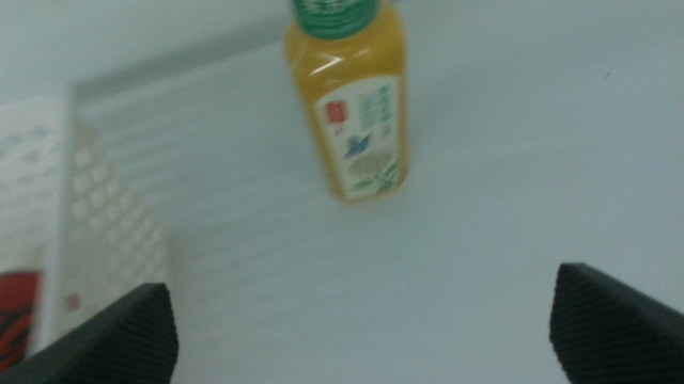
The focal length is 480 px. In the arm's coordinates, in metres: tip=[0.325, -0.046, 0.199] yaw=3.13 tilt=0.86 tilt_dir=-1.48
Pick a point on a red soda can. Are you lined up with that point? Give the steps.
Red soda can: pixel (19, 319)
Where the gripper would land if lowered straight down: (397, 383)
Gap right in the image ~ -0.191 m
Gap up in the image ~ 0.034 m
Image right, in the arm's axes = (cos(yaw), sin(yaw)) = (cos(3.13), sin(3.13)) = (-1.000, 0.012)
Image up, in the arm's axes = (-sin(yaw), cos(yaw)) = (-0.012, -1.000)
Move = gap right * image right + gap up * image up = -0.191 * (-1.000, 0.012) + 0.034 * (-0.012, -1.000) = (0.191, -0.036) m
New position = tip + move = (0.325, -0.046) + (0.191, -0.036) = (0.516, -0.082) m
Distance to move = sqrt(0.191**2 + (-0.036)**2) = 0.194 m
Lined up (within 0.02 m)? 0.194 >= 0.02, so no
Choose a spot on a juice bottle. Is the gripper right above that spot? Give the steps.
Juice bottle: pixel (353, 107)
Where the gripper would land if lowered straight down: (397, 383)
Gap right in the image ~ -0.007 m
Gap up in the image ~ 0.124 m
Image right, in the arm's axes = (cos(yaw), sin(yaw)) = (cos(3.13), sin(3.13)) = (-1.000, 0.012)
Image up, in the arm's axes = (-sin(yaw), cos(yaw)) = (-0.012, -1.000)
Move = gap right * image right + gap up * image up = -0.007 * (-1.000, 0.012) + 0.124 * (-0.012, -1.000) = (0.006, -0.124) m
New position = tip + move = (0.325, -0.046) + (0.006, -0.124) = (0.331, -0.170) m
Distance to move = sqrt(0.006**2 + (-0.124)**2) = 0.124 m
Lined up (within 0.02 m)? 0.124 >= 0.02, so no
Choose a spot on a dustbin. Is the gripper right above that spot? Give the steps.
Dustbin: pixel (102, 223)
Where the gripper would land if lowered straight down: (397, 383)
Gap right in the image ~ -0.140 m
Gap up in the image ~ 0.074 m
Image right, in the arm's axes = (cos(yaw), sin(yaw)) = (cos(3.13), sin(3.13)) = (-1.000, 0.012)
Image up, in the arm's axes = (-sin(yaw), cos(yaw)) = (-0.012, -1.000)
Move = gap right * image right + gap up * image up = -0.140 * (-1.000, 0.012) + 0.074 * (-0.012, -1.000) = (0.139, -0.076) m
New position = tip + move = (0.325, -0.046) + (0.139, -0.076) = (0.464, -0.122) m
Distance to move = sqrt(0.139**2 + (-0.076)**2) = 0.158 m
Lined up (within 0.02 m)? 0.158 >= 0.02, so no
